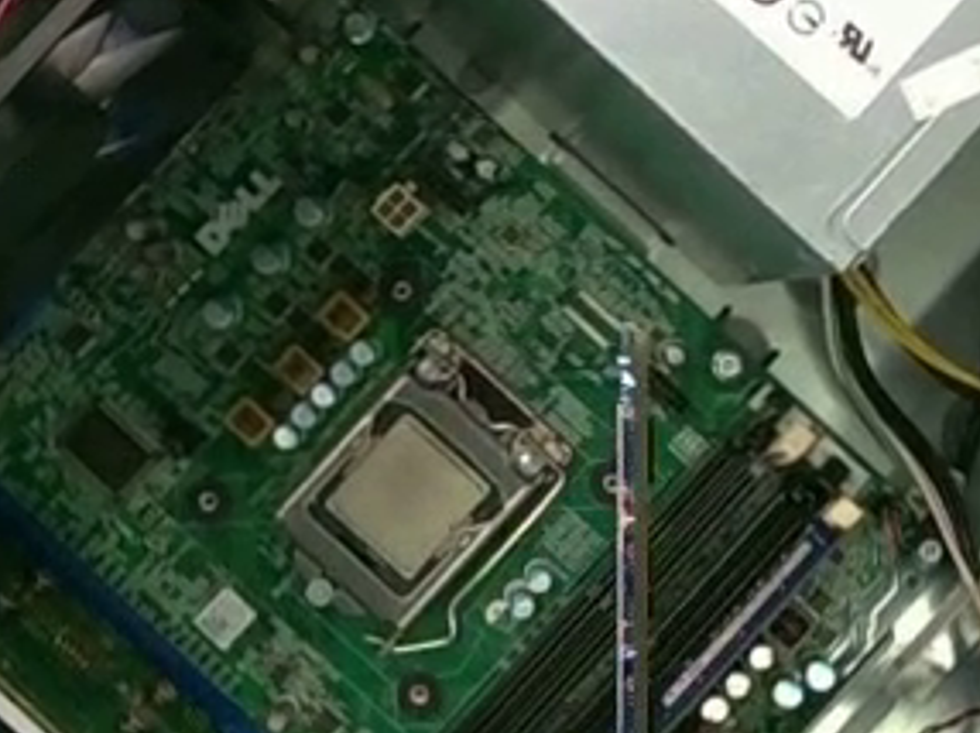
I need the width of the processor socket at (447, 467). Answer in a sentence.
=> For the processor socket at (447, 467), the width is 6.6 cm.
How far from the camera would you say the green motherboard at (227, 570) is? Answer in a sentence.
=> The camera is separated from the green motherboard at (227, 570) by 35.5 cm.
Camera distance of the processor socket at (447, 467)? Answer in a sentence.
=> The processor socket at (447, 467) is at a depth of 35.3 cm.
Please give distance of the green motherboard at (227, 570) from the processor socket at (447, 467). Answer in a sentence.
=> The distance from the green motherboard at (227, 570) to the processor socket at (447, 467) is 6.4 cm.
